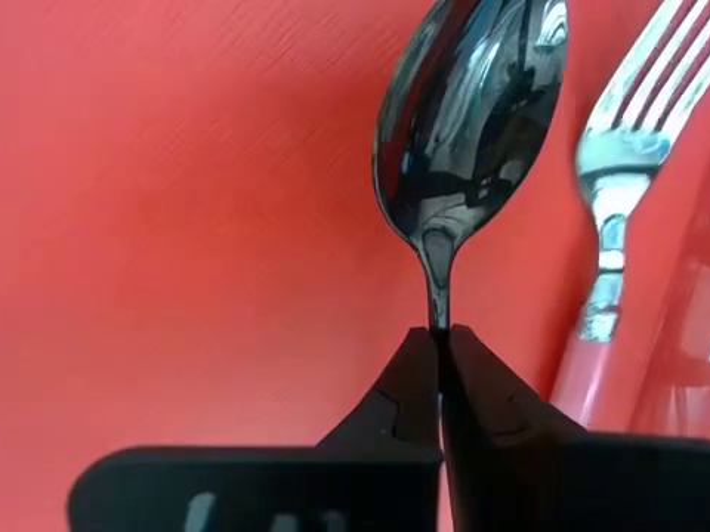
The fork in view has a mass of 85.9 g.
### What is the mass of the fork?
The fork has a mass of 85.9 g.

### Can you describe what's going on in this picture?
A black gripper is at the handle of a shiny metal spoon over a red surface. To the right is a metal fork with a pinkish handle, partly cut off by the edge of the photo. A glossy, reddish object is also partly visible at the right edge.

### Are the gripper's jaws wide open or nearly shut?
Nearly shut

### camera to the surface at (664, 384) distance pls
5.3 inches.

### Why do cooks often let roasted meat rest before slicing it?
Resting helps the meat hold on to its juices when it's cut.

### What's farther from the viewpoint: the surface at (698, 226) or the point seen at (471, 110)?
The surface at (698, 226) is further away.

